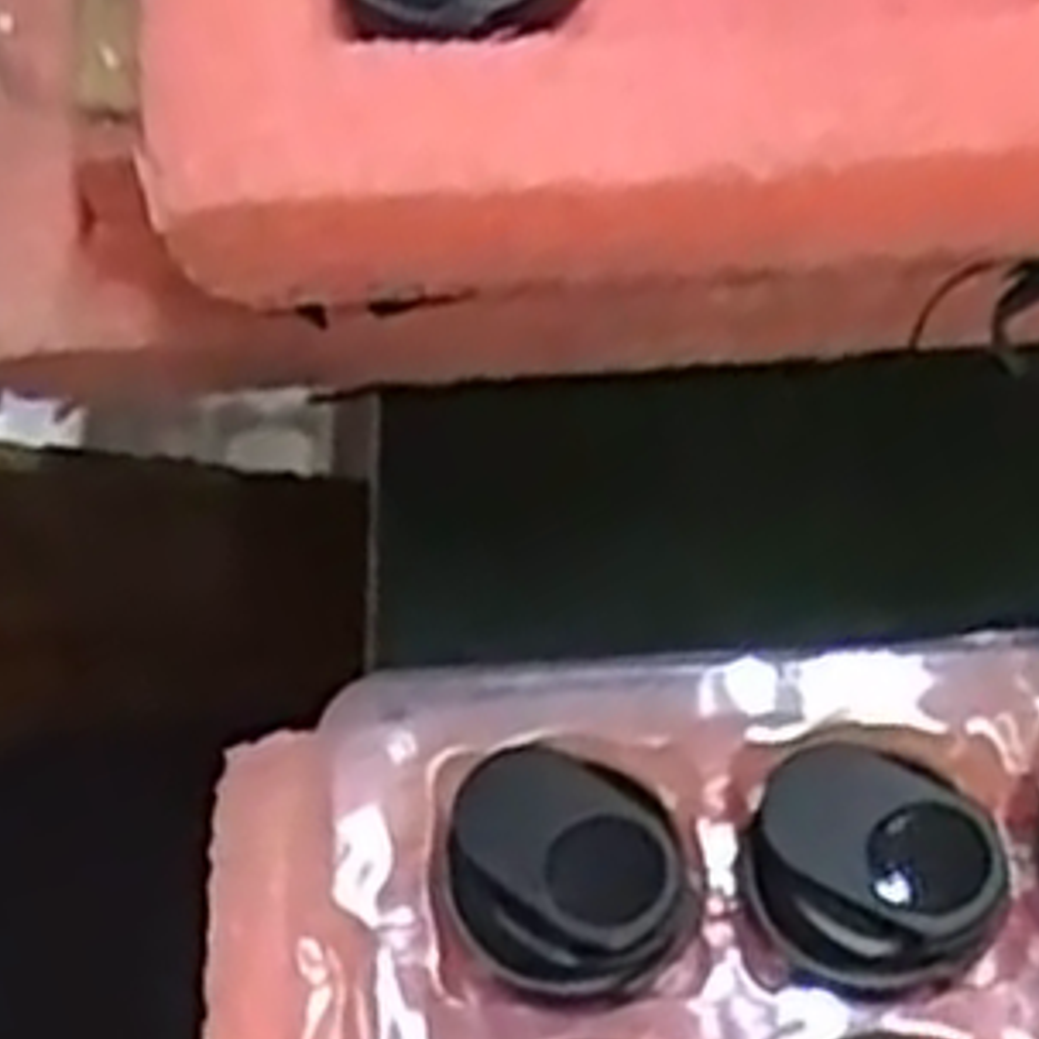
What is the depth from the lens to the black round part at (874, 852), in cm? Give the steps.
Edge pixels: (741, 871), (1009, 871)
True size across the view ≈ 3.2 cm
Size in pixels = 1009 − 741 = 268 px
Focal length ≈ 2180 px
Distance = focal length × true size / size in pixels = 2180 × 3.2 / 268 = 26.0 cm
